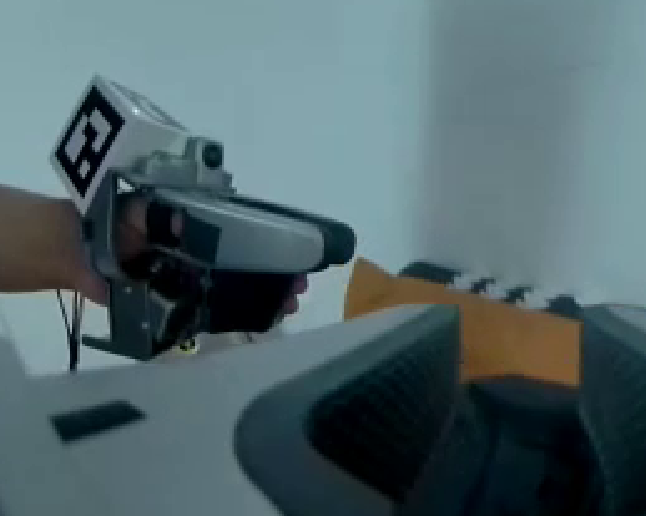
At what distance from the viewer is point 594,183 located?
34.1 centimetres

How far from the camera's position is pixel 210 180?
26.9 centimetres

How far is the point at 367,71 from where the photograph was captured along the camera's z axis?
2.000ft

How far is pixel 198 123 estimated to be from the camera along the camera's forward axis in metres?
1.24

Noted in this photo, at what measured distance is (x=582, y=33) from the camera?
0.28 metres

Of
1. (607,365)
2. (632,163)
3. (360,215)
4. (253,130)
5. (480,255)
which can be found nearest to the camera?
(607,365)

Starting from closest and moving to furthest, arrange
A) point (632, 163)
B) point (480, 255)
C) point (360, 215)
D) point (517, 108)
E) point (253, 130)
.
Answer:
1. point (632, 163)
2. point (517, 108)
3. point (480, 255)
4. point (360, 215)
5. point (253, 130)

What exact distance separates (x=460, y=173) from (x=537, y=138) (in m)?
0.15

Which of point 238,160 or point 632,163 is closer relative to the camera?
point 632,163

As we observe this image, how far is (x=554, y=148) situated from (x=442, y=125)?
18.6 cm

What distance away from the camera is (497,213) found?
486 millimetres

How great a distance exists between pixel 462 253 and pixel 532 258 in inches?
5.18

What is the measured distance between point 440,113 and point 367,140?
19.3 cm

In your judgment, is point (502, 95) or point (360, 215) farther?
point (360, 215)

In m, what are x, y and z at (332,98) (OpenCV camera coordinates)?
(0.004, -0.300, 0.723)

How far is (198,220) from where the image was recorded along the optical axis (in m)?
0.22

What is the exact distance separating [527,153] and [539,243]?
12.3 centimetres

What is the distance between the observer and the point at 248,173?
1147 millimetres

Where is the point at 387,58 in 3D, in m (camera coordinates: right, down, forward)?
(0.084, -0.312, 0.557)

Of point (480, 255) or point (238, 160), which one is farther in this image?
point (238, 160)

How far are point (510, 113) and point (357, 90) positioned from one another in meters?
0.33

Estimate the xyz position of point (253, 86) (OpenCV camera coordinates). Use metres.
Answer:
(-0.207, -0.425, 0.992)

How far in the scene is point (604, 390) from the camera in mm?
87
